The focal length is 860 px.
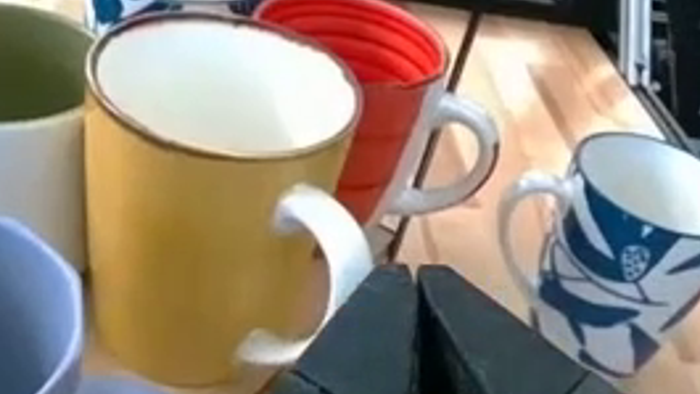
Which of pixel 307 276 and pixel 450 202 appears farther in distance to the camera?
pixel 450 202

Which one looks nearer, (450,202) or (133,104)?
(133,104)

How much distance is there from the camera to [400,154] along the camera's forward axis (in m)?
0.36

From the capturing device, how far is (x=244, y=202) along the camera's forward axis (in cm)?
26.8

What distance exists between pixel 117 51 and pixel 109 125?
0.136ft

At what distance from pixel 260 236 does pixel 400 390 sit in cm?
21.0

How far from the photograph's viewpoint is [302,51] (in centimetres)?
31.7

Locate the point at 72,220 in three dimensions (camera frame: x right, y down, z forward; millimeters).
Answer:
(-108, 9, 331)

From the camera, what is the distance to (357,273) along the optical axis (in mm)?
260

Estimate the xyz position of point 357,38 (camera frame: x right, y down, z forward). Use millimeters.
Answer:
(3, -73, 391)

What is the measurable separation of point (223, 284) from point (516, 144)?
37.4 cm

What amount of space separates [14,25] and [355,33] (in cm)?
14.8

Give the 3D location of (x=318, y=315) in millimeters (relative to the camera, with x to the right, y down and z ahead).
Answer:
(-12, 44, 320)

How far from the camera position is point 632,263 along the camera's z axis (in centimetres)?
39.4

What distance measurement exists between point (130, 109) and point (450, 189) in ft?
0.51

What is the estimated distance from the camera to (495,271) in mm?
502

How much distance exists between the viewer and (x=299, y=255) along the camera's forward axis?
292 mm

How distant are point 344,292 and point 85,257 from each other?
0.14 metres

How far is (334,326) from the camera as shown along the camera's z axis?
0.280 ft

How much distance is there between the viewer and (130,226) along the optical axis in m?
0.29
